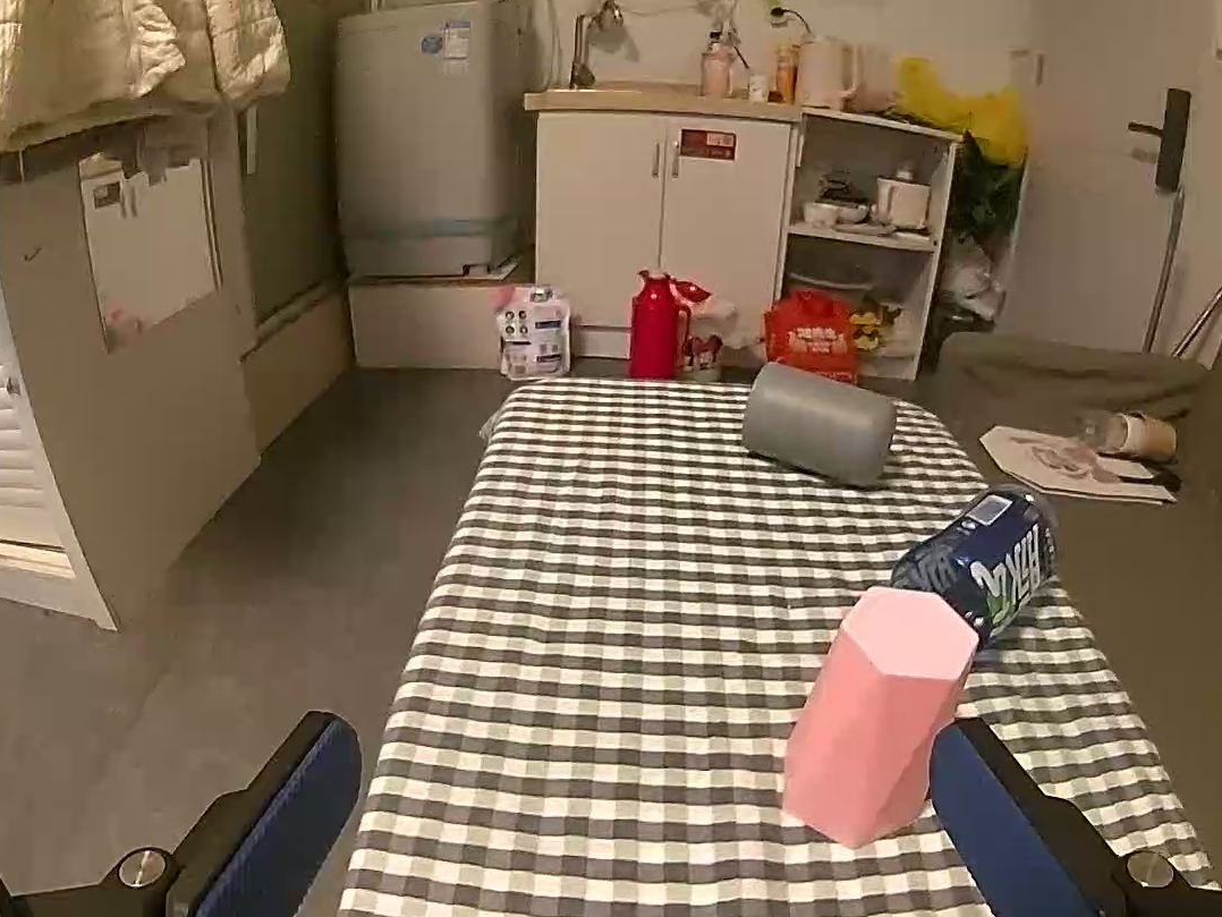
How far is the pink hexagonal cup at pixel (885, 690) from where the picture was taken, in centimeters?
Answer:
Approximately 22.5 cm.
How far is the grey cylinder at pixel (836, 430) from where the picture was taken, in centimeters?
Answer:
Approximately 47.9 cm.
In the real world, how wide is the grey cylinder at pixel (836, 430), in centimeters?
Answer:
It's about 6.7 cm across.
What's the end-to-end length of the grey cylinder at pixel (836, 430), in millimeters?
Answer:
Maybe 107 mm.
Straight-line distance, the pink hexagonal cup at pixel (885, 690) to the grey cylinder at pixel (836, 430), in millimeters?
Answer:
Close to 287 mm.
